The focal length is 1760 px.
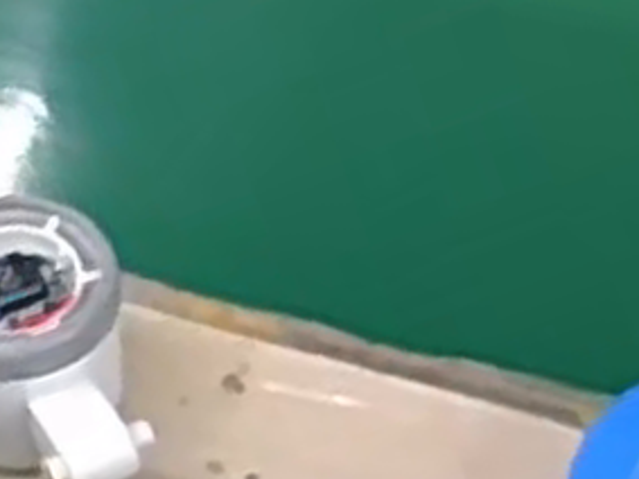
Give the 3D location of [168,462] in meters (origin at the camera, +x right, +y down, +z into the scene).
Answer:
(-0.042, 0.062, 0.488)

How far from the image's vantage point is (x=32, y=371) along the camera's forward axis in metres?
0.450

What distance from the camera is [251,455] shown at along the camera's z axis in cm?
48.8

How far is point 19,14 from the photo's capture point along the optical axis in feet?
3.898

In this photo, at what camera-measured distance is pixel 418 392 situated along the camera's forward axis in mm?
503

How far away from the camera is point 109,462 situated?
1.470 feet

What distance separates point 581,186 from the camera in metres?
1.211

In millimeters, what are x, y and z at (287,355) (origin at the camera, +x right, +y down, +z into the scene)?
(-9, 34, 514)

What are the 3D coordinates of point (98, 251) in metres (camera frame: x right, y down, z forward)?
(-0.059, 0.003, 0.471)

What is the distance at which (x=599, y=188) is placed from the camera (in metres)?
1.225

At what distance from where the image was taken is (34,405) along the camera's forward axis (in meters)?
0.453

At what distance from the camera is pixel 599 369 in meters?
1.345
